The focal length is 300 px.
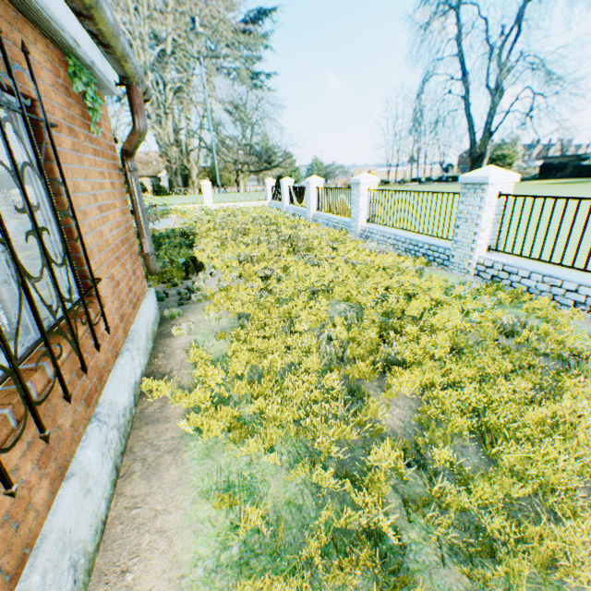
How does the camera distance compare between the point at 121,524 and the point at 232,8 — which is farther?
the point at 232,8

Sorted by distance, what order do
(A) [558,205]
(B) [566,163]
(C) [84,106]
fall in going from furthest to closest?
(B) [566,163] → (A) [558,205] → (C) [84,106]

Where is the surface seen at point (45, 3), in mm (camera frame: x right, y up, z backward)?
(-1975, 2310, -2336)

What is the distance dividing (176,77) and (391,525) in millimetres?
82203

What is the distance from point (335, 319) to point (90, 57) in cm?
462

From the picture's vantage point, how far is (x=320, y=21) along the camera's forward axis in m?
58.2

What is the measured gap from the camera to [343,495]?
242 cm

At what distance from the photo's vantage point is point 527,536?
2.04m

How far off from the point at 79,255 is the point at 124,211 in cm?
218

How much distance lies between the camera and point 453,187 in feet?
174

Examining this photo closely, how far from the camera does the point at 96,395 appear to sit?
9.25 feet

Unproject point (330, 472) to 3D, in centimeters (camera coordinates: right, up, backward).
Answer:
(31, -156, -261)

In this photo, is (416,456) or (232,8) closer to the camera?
(416,456)

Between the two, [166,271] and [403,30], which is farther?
[403,30]

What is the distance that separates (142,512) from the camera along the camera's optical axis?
2.34m

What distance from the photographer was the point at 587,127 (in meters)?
49.3

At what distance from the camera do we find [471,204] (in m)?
6.89

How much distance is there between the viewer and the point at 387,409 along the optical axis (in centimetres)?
329

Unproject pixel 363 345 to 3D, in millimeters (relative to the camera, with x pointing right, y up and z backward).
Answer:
(966, -717, -4207)

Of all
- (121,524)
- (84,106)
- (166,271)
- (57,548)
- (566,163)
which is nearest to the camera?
(57,548)

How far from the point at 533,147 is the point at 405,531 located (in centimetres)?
7421

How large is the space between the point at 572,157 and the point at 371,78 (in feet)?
132

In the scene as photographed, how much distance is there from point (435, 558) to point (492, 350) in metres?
2.79
